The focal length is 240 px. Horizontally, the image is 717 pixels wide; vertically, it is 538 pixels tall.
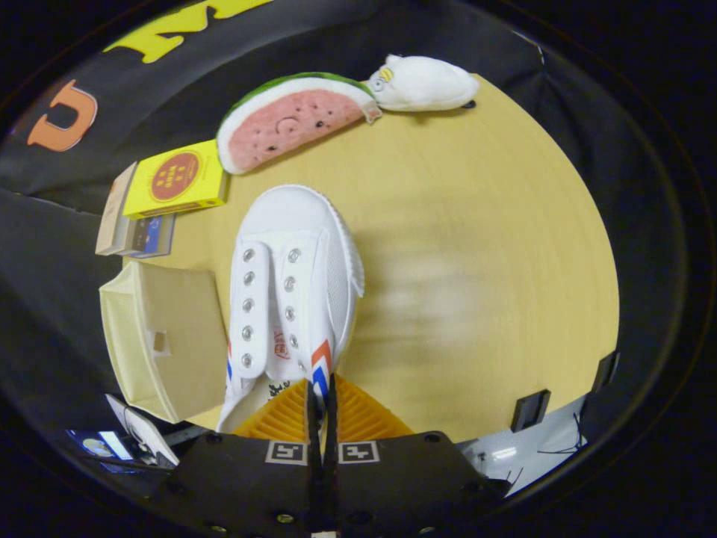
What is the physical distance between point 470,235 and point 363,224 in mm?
146

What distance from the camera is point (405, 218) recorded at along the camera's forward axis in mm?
312

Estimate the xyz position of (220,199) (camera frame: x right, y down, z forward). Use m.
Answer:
(-0.234, -0.141, 0.352)

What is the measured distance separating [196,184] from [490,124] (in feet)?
1.818

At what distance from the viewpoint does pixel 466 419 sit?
0.243m

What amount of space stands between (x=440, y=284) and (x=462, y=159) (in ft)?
0.733

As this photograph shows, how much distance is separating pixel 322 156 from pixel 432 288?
0.956 feet

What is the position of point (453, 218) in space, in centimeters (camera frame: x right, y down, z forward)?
(12.9, -7.7, 29.9)

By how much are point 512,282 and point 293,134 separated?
0.375 m

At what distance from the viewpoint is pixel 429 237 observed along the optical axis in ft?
0.990

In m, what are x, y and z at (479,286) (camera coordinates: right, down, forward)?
(0.155, 0.024, 0.278)

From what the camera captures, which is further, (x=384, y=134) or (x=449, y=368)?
(x=384, y=134)

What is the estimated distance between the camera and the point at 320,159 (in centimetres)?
35.6

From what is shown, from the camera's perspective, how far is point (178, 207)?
13.55 inches

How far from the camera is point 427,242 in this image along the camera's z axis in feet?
0.988

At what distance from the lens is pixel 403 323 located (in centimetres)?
29.0

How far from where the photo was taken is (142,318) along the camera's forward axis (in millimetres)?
191

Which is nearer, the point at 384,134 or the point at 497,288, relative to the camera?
the point at 497,288

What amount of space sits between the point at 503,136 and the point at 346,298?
1.421 ft

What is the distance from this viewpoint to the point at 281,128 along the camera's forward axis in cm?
26.5
